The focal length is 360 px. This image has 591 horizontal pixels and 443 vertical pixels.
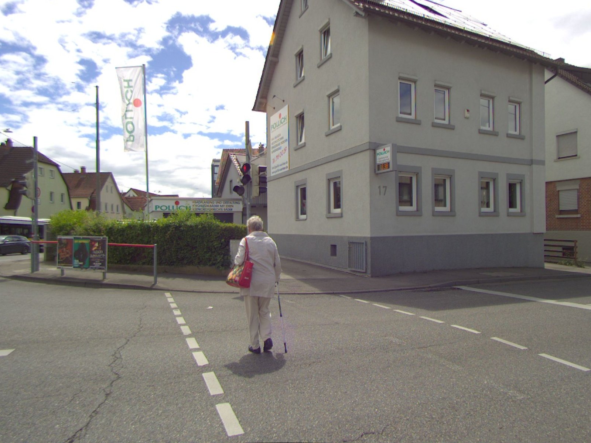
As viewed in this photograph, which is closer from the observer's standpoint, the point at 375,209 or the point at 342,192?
the point at 375,209

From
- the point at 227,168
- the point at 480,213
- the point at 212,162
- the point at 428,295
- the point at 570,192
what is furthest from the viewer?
the point at 212,162

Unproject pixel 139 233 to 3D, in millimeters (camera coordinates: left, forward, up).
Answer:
(4895, 11329, -359)

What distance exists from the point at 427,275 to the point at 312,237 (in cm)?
505

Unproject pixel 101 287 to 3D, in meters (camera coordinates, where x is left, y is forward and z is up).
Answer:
(4.94, 9.17, -1.62)

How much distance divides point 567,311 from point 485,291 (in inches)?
100

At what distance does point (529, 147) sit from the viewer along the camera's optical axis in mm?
15607

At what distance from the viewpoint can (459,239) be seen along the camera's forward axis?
13.7 meters

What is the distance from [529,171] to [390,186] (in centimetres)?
745

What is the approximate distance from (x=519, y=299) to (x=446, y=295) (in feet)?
4.92

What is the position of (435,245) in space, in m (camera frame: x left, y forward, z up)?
(-5.03, 13.17, -0.84)

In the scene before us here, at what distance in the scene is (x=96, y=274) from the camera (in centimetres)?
1047

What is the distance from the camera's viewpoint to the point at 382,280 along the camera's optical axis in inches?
436

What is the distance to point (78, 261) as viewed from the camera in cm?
997

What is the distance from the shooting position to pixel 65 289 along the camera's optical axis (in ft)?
29.2

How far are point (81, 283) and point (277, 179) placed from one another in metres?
10.8

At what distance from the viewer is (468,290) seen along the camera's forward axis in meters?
9.58

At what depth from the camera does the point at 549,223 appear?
20.7 m

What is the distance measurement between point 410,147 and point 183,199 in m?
14.7

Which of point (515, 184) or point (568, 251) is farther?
point (568, 251)

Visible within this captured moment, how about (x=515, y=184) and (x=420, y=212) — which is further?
(x=515, y=184)

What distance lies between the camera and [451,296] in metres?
8.62

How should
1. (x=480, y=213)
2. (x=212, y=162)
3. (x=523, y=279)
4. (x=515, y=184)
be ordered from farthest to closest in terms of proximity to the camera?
(x=212, y=162)
(x=515, y=184)
(x=480, y=213)
(x=523, y=279)
